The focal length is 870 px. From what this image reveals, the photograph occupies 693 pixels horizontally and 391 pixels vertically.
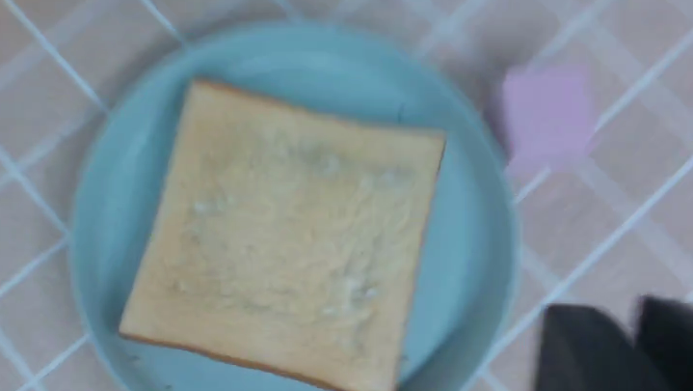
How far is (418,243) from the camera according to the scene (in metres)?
0.343

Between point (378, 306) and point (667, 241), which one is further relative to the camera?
point (667, 241)

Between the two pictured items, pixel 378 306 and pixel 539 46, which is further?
pixel 539 46

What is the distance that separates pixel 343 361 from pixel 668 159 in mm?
185

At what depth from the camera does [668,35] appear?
42.1 centimetres

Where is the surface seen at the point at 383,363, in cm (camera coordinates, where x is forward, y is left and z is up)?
(32.3, -1.3, -6.1)

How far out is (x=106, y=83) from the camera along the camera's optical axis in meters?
0.390

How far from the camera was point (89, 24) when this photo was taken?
0.397m

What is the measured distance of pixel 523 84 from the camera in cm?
36.9

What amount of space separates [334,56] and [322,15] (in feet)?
0.109

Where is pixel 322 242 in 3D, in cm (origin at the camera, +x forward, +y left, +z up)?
(33.4, 0.9, -1.8)

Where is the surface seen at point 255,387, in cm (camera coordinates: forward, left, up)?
(35.8, 3.7, -7.8)

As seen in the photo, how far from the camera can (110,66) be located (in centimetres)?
39.2

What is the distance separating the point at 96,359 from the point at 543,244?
0.197m

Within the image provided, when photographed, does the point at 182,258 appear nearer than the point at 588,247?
Yes

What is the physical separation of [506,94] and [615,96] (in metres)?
0.071

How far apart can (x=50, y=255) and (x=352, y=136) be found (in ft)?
0.458

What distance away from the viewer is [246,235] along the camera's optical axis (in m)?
0.329

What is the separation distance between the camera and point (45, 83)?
387 millimetres

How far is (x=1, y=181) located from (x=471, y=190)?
0.204m

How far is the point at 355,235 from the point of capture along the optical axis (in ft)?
1.111
